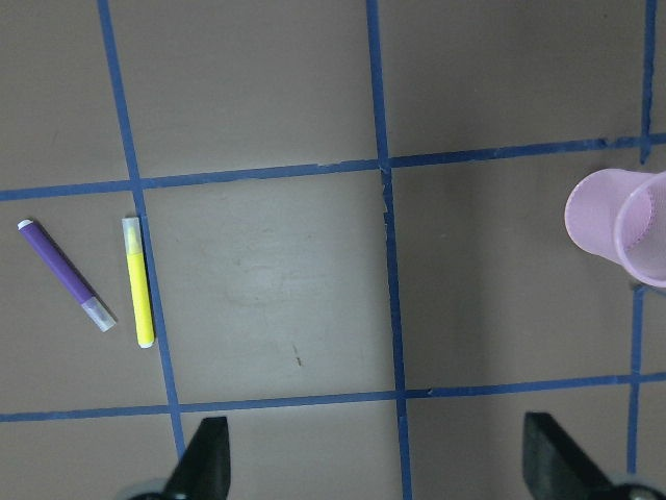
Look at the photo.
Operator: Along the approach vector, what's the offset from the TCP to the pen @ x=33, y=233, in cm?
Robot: 31.4
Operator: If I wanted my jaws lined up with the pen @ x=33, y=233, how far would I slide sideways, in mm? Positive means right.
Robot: -310
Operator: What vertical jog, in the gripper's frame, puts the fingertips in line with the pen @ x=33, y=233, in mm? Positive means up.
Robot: 40
